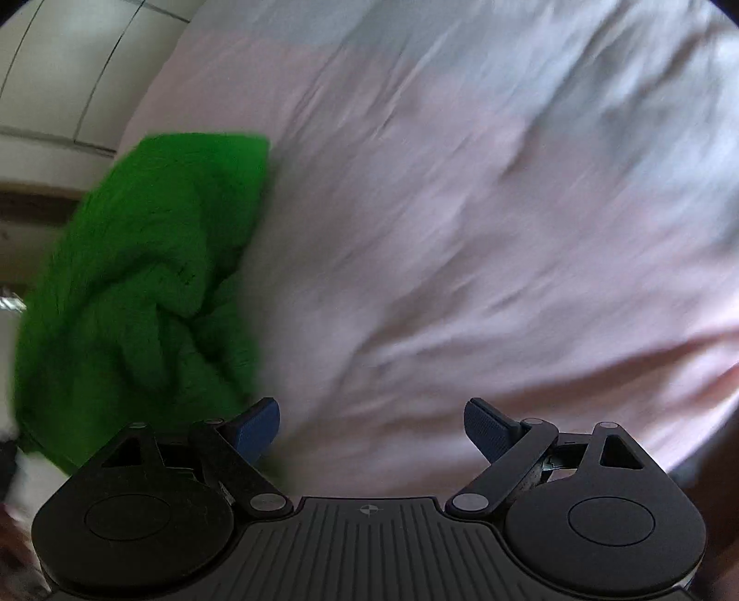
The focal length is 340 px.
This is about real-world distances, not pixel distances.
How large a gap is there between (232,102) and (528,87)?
417mm

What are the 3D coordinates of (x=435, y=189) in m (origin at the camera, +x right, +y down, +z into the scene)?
(0.046, -0.087, 0.212)

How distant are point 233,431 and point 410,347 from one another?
147 millimetres

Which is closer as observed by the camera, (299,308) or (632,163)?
(632,163)

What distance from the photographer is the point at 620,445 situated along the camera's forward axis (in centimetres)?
6.7

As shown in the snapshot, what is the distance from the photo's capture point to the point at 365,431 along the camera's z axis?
23.9 centimetres

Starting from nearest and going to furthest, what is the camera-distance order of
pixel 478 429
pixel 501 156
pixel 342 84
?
pixel 478 429 → pixel 501 156 → pixel 342 84

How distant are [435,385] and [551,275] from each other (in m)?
0.099

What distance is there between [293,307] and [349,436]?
117 mm

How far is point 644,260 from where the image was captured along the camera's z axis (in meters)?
0.134

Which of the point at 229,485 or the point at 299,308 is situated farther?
the point at 299,308

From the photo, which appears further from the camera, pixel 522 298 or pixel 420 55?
pixel 420 55

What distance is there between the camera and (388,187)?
0.234 m

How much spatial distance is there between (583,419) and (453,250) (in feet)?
0.426

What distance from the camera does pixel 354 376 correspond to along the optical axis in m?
0.246

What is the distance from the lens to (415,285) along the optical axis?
22.1 cm

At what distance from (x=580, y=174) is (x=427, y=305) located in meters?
0.129

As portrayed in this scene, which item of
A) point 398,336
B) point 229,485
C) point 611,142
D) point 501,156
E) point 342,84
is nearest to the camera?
point 229,485

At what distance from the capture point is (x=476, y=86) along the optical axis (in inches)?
7.42

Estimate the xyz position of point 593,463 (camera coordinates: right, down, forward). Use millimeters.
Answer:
(53, 33, 61)

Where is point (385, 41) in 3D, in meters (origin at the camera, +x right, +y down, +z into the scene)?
(0.017, -0.263, 0.239)

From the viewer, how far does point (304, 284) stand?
0.278 m

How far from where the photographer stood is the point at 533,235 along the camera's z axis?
0.576ft
